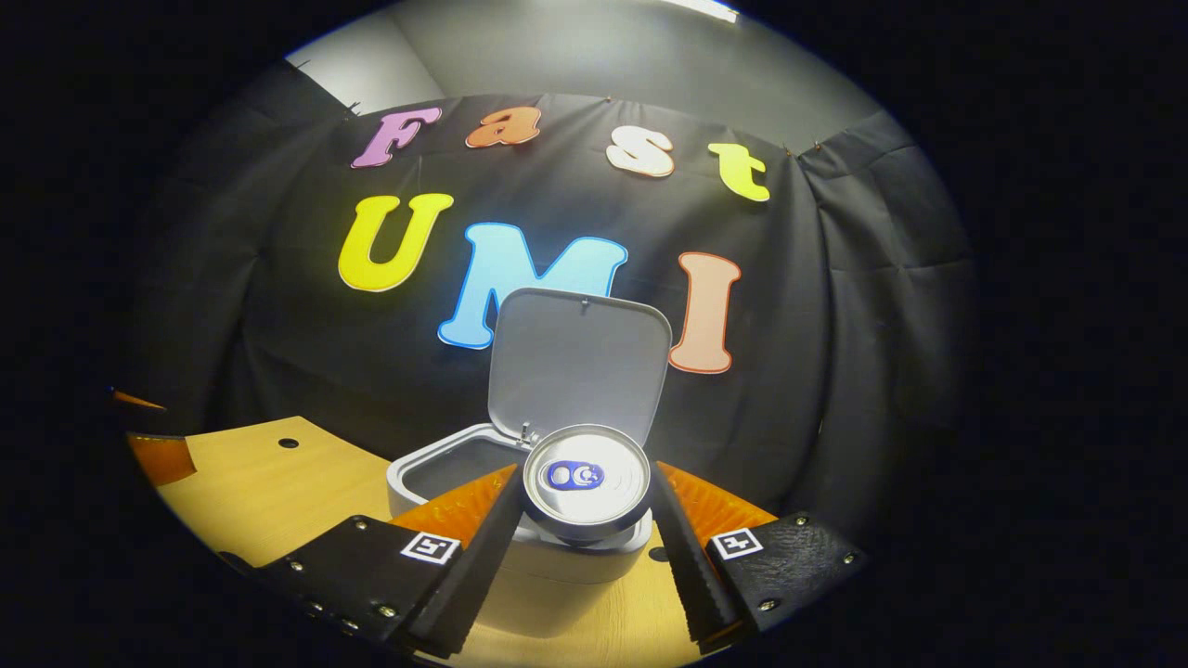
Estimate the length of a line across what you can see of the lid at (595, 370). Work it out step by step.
Real size ≈ 19.5 cm
Edges: (492, 357), (663, 380)
Size in pixels = sqrt((663 - 492)^2 + (380 - 357)^2) = 173 px
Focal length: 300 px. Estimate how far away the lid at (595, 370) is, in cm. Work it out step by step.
Distance = focal length * real size / size in pixels = 300 * 19.5 / 173 = 33.8 cm
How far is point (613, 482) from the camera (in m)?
0.12
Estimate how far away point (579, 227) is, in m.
0.61
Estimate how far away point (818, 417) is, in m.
0.55
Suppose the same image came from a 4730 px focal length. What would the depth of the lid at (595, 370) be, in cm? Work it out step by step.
Distance = focal length * real size / size in pixels = 4730 * 19.5 / 173 = 533.2 cm
